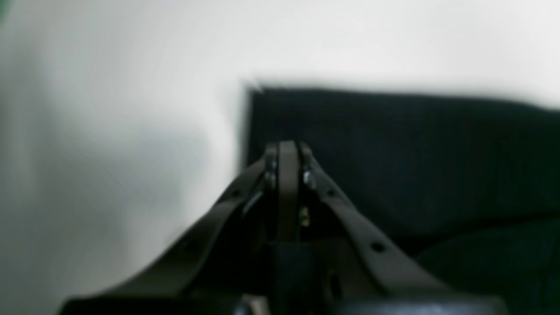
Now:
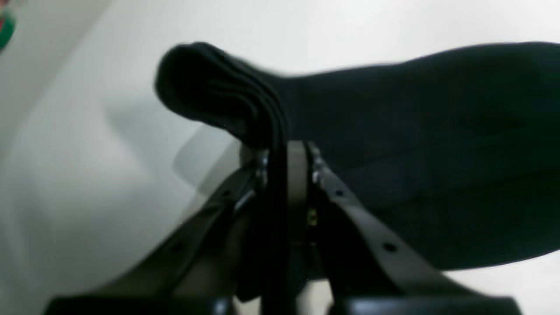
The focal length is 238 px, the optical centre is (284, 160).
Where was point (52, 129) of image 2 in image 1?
[69, 120]
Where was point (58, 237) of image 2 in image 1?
[72, 238]
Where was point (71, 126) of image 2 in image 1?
[89, 120]
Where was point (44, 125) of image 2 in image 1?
[61, 113]
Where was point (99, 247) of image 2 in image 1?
[112, 257]
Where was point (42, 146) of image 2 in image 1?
[58, 137]
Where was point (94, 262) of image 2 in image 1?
[106, 270]
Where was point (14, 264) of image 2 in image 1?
[27, 255]
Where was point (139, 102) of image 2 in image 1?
[165, 106]
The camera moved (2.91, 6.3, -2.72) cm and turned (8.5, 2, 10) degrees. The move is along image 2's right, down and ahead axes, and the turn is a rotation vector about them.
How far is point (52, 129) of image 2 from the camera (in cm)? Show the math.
Match in image 1: (69, 120)
Lens distortion: small
Without the rotation = (69, 120) rotated by (-8.5, -2, -10) degrees = (53, 194)
Disparity in y = 194 - 129 = 65 px
Pixels from centre = 194 - 160 = 34 px
Depth = (focal length × move down - pixels from centre × move ahead) / disparity = (238 × 6.3 - 34 × (-2.72)) / 65 = (1499.4 - (-92.48)) / 65 = 1591.88 / 65 = 24.5 cm
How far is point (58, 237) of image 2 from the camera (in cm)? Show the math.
Match in image 1: (72, 238)
Lens distortion: small
Without the rotation = (72, 238) rotated by (-8.5, -2, -10) degrees = (61, 324)
Disparity in y = 324 - 237 = 87 px
Pixels from centre = 324 - 160 = 164 px
Depth = (focal length × move down - pixels from centre × move ahead) / disparity = (238 × 6.3 - 164 × (-2.72)) / 87 = (1499.4 - (-446.08)) / 87 = 1945.48 / 87 = 22.4 cm
